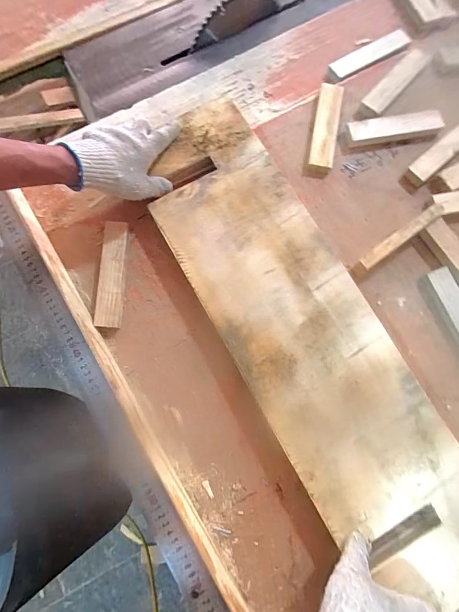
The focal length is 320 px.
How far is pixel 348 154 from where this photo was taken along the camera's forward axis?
52.4 centimetres

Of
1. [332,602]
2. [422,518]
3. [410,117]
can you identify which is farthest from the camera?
[410,117]

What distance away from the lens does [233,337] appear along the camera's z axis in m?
0.436

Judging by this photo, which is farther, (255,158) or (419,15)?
(419,15)

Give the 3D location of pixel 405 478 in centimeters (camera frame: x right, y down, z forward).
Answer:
(21.7, 21.3, 39.7)

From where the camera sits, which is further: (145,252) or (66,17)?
(66,17)

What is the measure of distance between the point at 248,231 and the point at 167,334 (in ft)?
0.620

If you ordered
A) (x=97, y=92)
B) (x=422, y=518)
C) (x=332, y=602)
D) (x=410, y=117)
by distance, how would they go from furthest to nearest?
(x=97, y=92) > (x=410, y=117) > (x=422, y=518) > (x=332, y=602)

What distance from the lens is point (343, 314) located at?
439 millimetres

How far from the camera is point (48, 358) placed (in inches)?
49.48

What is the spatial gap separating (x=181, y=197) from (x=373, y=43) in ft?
1.459

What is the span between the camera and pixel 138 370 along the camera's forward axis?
459 mm

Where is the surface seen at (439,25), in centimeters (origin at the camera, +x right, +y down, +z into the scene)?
(37.4, -50.0, 57.5)

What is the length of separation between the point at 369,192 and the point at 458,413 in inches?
13.88

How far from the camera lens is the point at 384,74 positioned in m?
0.548

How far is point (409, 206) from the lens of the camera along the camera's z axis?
1.673 feet

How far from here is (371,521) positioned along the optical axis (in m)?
0.390

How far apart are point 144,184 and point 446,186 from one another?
46.5 cm

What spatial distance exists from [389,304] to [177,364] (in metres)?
0.327

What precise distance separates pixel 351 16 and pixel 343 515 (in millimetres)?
820

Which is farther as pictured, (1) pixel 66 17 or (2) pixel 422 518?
(1) pixel 66 17

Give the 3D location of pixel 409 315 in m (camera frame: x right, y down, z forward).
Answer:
(0.269, 0.014, 0.481)

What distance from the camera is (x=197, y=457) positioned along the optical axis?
431 millimetres
